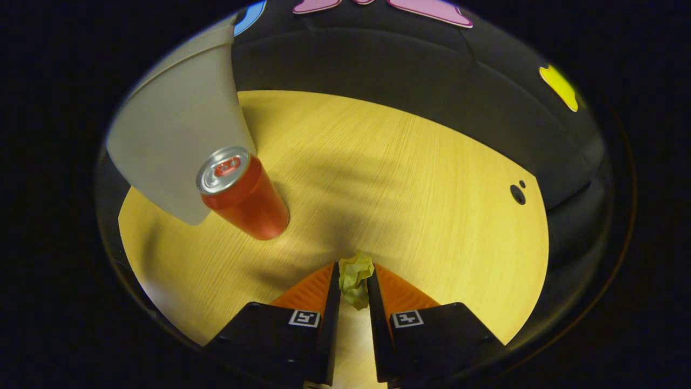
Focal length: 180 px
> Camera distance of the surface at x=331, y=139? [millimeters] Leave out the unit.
279
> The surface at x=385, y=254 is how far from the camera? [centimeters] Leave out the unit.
18.1
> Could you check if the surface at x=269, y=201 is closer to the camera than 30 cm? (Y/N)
Y.
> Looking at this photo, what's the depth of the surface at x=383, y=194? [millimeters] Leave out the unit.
222
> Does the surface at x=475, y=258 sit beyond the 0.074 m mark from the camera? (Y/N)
Y.
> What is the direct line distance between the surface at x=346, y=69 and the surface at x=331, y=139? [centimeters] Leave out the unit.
20.8
